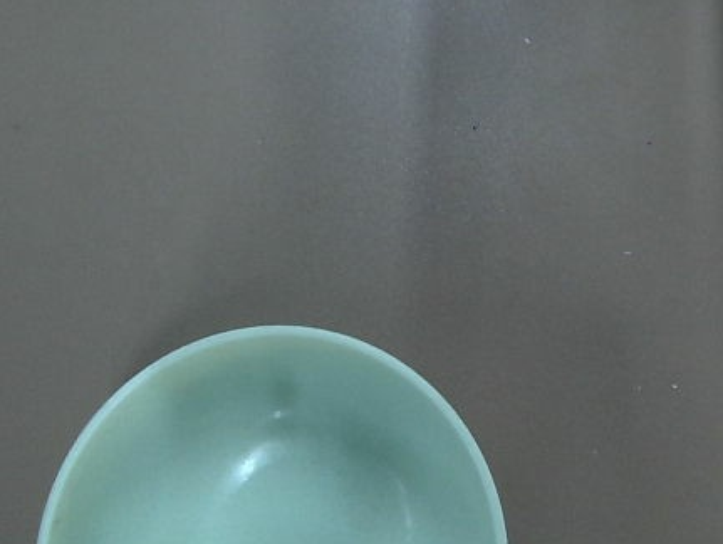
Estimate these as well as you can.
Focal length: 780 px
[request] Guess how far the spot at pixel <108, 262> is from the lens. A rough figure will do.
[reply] approx. 30 cm
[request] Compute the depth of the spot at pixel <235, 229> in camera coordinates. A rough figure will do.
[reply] approx. 30 cm
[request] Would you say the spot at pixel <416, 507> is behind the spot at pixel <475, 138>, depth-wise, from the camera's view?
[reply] no
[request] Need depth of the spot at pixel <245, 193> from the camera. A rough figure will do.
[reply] approx. 31 cm
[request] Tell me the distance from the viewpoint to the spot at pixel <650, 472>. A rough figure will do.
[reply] approx. 27 cm
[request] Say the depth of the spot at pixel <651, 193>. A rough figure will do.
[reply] approx. 30 cm
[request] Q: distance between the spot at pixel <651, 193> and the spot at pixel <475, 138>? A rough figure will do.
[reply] approx. 7 cm
